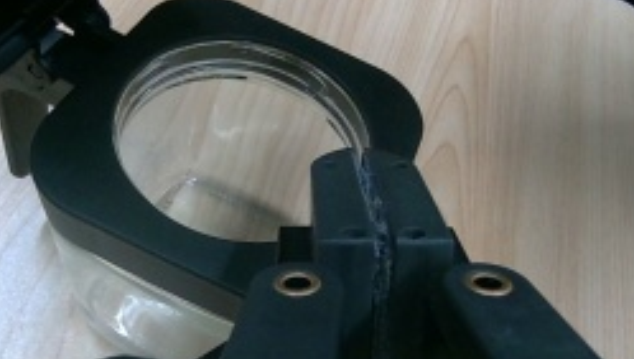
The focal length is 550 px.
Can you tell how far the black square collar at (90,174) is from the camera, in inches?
Depth: 4.1 inches.
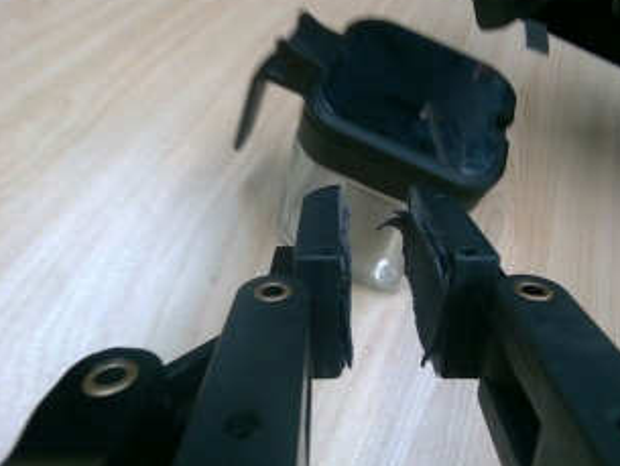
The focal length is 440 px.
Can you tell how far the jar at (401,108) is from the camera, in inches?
Depth: 6.0 inches.
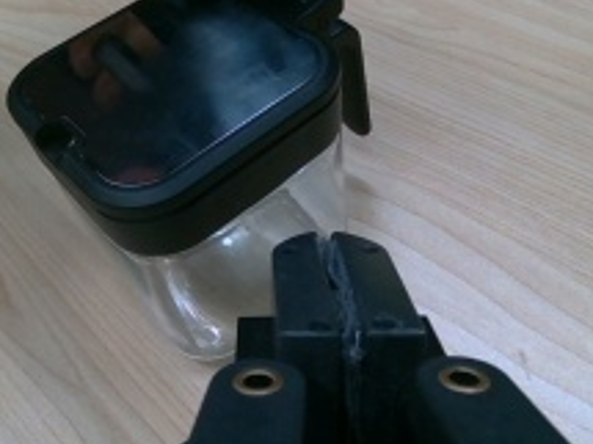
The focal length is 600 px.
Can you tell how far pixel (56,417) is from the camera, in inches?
Depth: 7.6 inches.
